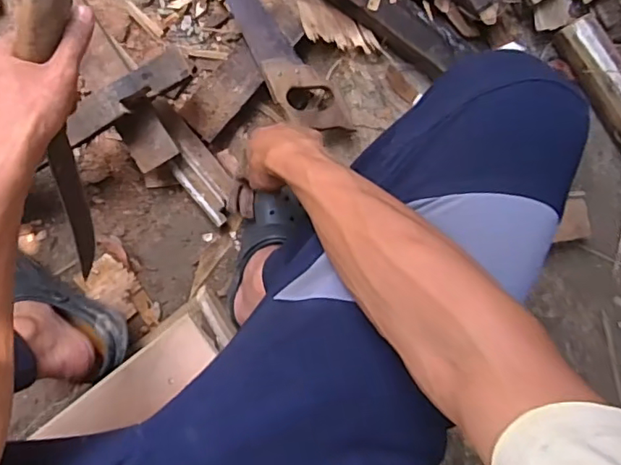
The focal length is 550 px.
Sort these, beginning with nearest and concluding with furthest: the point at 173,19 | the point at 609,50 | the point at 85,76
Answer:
the point at 85,76, the point at 173,19, the point at 609,50

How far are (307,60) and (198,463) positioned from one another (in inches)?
22.70

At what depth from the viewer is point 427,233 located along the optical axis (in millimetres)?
377

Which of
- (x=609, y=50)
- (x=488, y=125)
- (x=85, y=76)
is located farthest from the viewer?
(x=609, y=50)

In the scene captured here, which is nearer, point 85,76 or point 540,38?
point 85,76

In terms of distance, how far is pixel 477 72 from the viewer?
42.8 cm

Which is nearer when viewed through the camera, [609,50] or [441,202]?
[441,202]

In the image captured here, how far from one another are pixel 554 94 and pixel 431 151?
0.310 feet

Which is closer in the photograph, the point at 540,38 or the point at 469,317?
the point at 469,317

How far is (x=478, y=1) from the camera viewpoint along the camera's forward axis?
0.780 m

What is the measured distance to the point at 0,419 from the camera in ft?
1.109

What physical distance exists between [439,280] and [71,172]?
353 millimetres

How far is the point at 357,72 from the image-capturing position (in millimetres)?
815

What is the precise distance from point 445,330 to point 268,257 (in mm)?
381

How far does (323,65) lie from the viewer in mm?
801

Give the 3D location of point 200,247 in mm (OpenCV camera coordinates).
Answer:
(-167, 19, 809)

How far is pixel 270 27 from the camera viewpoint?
745 mm

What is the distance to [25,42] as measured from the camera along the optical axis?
36.1 cm

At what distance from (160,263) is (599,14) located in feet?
2.596

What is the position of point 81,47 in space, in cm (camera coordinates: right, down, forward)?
(-17.7, -14.2, 38.6)

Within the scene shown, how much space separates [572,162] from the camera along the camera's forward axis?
1.416 ft

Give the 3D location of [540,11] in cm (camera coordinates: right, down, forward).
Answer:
(34.6, -34.2, 84.2)

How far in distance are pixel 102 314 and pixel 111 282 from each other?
8.6cm
